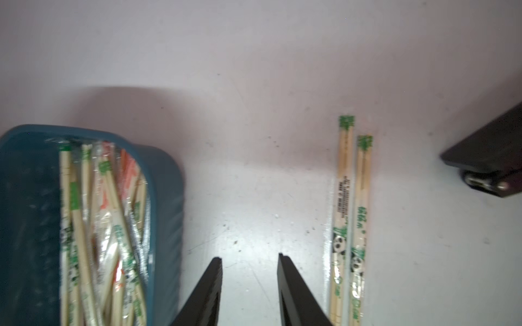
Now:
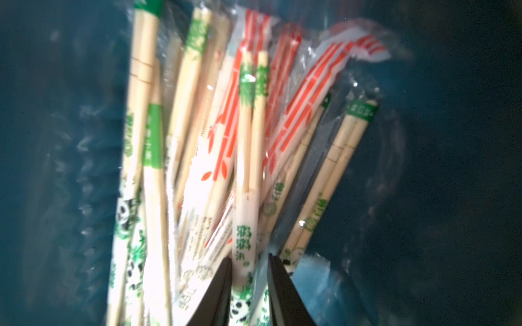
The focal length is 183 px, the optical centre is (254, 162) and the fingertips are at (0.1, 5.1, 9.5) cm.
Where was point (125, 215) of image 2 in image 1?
[64, 237]
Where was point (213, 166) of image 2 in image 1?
[102, 202]
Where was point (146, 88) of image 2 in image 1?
[67, 176]
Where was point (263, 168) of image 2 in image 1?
[120, 198]
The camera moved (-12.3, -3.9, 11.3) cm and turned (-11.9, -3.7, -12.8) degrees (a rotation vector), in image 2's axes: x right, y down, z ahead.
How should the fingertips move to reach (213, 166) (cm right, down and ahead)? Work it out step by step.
In image 1: (102, 202)
Lens distortion: small
Without the rotation = (102, 202) rotated by (11.9, 3.7, 12.8) degrees = (121, 131)
Disparity in x = 121 − 213 = -92 px
Pixels from centre = 121 − 254 = -133 px
Depth = (focal length × move right − pixels from centre × move ahead) / disparity = (183 × (-12.3) − (-133) × 11.3) / (-92) = (-2250.9 − (-1502.9)) / (-92) = -748 / (-92) = 8.1 cm
Right of the camera = (x − centre x) × depth / focal length = (213 − 254) × 8.1 / 183 = -1.8 cm
Down from the camera = (y − centre y) × depth / focal length = (166 − 162) × 8.1 / 183 = 0.2 cm
From the fingertips = (right, down, depth) − fingertips = (-1.8, 0.2, 8.1) − (0.1, 5.1, 9.5) = (-1.9, -4.9, -1.4) cm
Between the fingers? no
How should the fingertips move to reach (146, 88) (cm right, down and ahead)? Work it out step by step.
In image 1: (67, 176)
Lens distortion: small
Without the rotation = (67, 176) rotated by (11.9, 3.7, 12.8) degrees = (90, 99)
Disparity in x = 90 − 146 = -56 px
Pixels from centre = 90 − 254 = -164 px
Depth = (focal length × move right − pixels from centre × move ahead) / disparity = (183 × (-12.3) − (-164) × 11.3) / (-56) = (-2250.9 − (-1853.2)) / (-56) = -397.7 / (-56) = 7.1 cm
Right of the camera ≈ -4.2 cm
Down from the camera ≈ -2.7 cm
From the fingertips = (right, down, depth) − fingertips = (-4.2, -2.7, 7.1) − (0.1, 5.1, 9.5) = (-4.3, -7.8, -2.4) cm
Between the fingers? no
